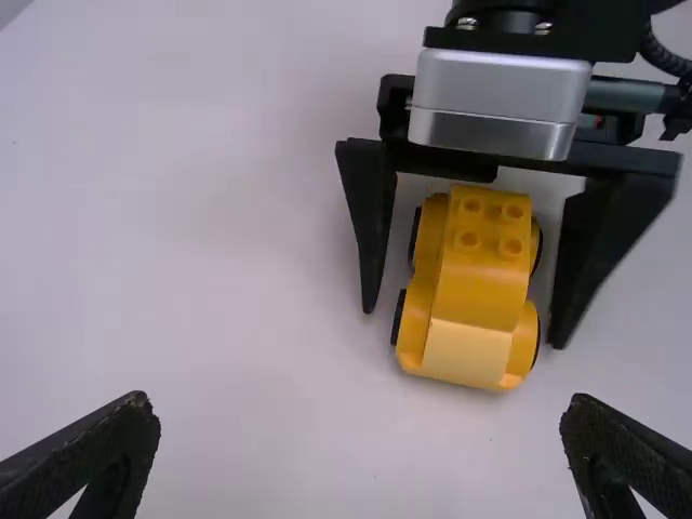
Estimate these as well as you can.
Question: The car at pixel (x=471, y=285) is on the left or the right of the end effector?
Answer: right

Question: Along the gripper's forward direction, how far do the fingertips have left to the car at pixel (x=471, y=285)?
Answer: 71 mm

